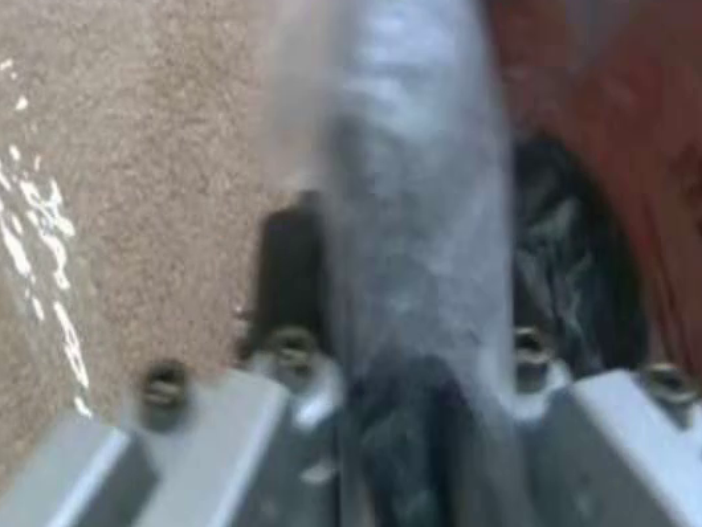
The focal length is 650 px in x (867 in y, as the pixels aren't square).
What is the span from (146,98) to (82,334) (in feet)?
0.315

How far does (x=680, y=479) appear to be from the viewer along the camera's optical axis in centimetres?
7.3

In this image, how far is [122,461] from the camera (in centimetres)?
7.7

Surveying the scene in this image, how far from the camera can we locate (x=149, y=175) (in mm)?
326

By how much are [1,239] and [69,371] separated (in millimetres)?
60

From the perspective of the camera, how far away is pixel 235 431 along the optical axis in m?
0.079

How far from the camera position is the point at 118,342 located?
31.4 cm

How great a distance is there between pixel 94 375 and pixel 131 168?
79 mm

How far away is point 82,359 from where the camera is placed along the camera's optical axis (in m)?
0.310

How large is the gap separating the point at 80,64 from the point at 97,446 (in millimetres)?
289

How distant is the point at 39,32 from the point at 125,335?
0.129 meters

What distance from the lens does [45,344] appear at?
1.009ft

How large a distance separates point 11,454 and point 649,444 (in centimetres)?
29.9

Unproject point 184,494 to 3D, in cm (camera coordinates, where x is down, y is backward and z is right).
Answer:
(1.9, -7.1, -1.8)

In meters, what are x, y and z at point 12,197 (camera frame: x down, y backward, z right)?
(-0.024, -0.313, -0.170)

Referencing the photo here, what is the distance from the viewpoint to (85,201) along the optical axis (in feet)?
1.047

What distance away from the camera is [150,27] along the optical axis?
1.101ft

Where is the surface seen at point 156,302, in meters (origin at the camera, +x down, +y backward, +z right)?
(0.014, -0.319, -0.097)
